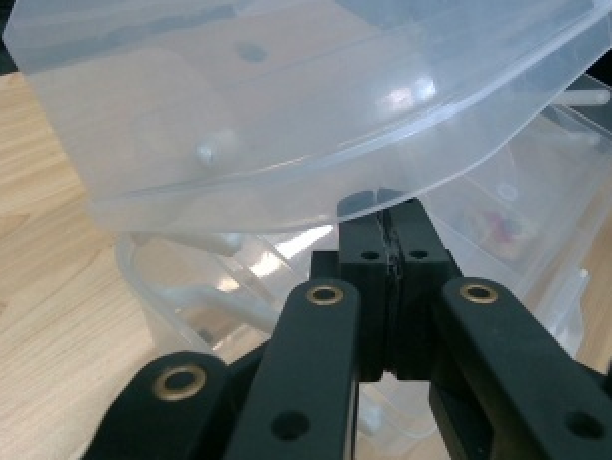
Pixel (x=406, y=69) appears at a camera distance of 3.8 in.
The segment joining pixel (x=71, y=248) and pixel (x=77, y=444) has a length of 5.5 in.
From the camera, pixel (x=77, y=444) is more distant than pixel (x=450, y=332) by 7.0 in.
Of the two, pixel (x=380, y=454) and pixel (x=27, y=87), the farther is pixel (x=27, y=87).
